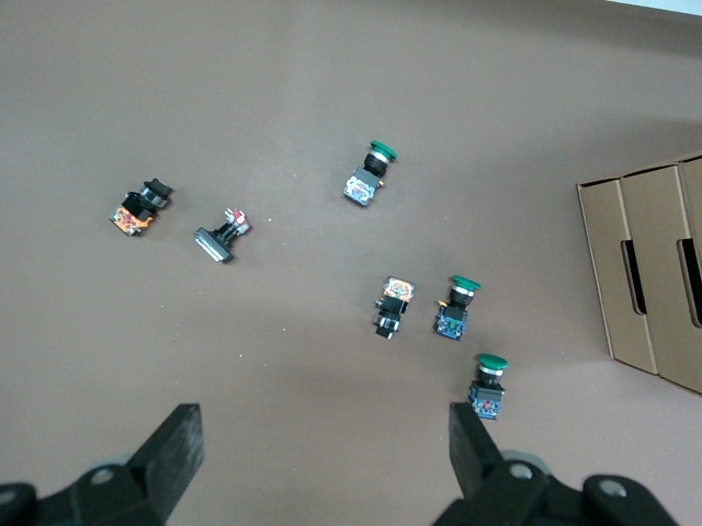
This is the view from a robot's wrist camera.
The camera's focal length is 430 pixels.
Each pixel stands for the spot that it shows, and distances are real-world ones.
dist the spot at pixel (275, 273) to the spot at pixel (437, 366): 24.4 cm.
dist the spot at pixel (561, 256) to the spot at pixel (433, 272): 17.0 cm.
dist the spot at pixel (171, 273) to the spot at pixel (275, 224): 15.0 cm.
camera depth of the spot at pixel (275, 273): 55.2 cm.
